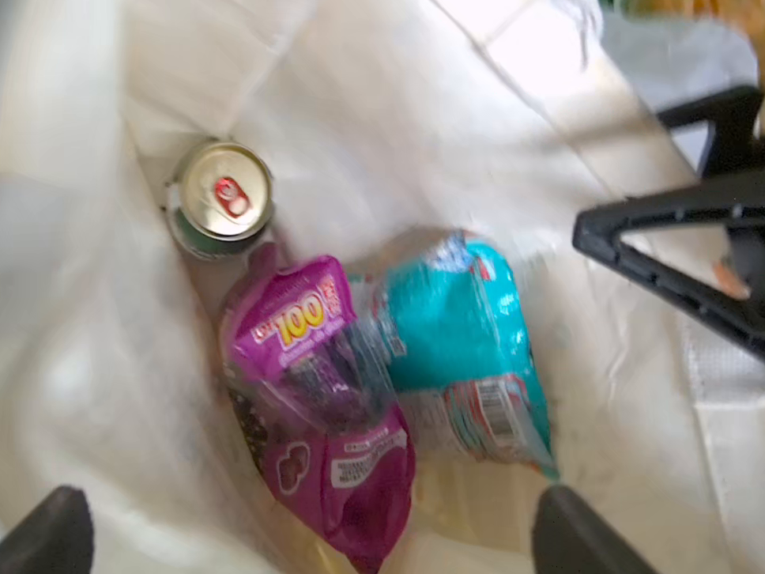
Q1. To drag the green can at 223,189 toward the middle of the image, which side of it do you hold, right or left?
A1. right

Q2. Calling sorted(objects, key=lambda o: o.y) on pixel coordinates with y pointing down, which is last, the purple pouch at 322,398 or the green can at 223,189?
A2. the purple pouch

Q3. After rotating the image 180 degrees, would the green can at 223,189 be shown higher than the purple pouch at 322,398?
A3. no

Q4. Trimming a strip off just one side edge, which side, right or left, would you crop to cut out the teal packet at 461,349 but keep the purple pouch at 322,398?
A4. right

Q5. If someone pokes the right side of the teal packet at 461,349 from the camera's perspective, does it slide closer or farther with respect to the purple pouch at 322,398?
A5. closer

